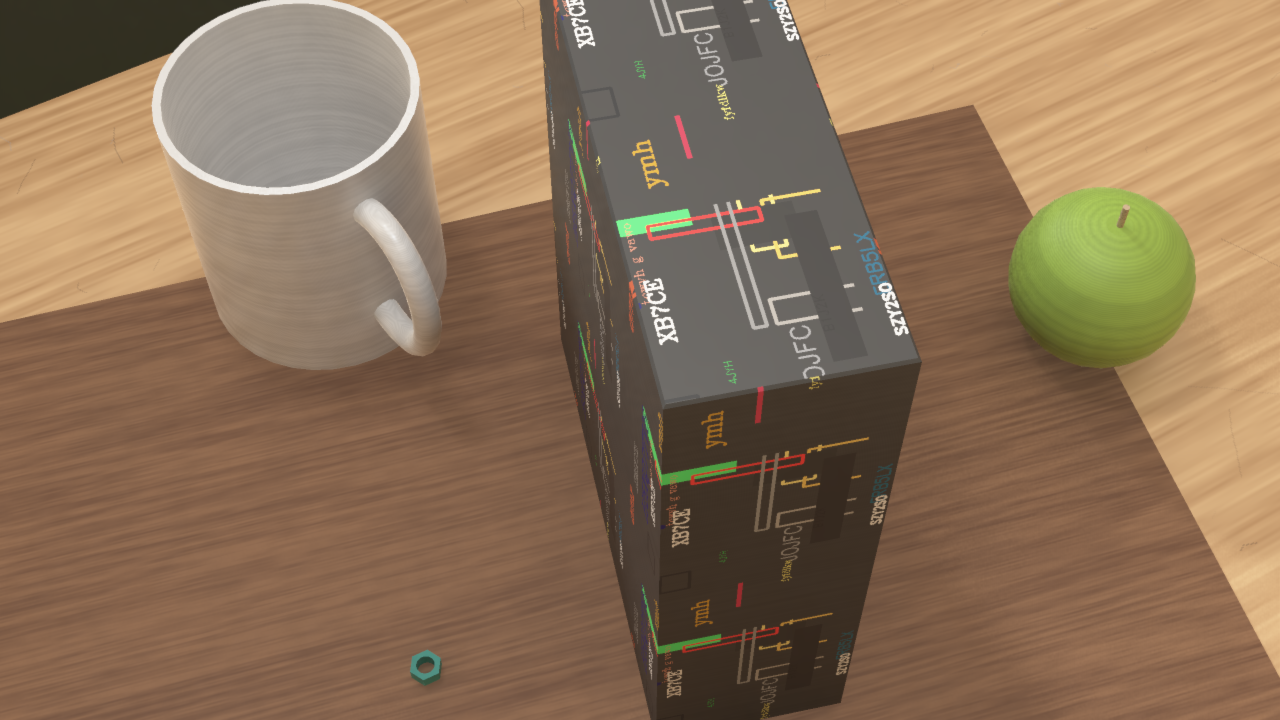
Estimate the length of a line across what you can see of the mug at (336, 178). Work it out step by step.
Real size: about 8.7 cm
Edge pixels: (180, 202), (431, 165)
Size in the image = sqrt((431 - 180)^2 + (202 - 165)^2) = 254 px
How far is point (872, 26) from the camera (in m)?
0.766
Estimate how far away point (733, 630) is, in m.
0.520
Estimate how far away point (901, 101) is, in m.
0.741
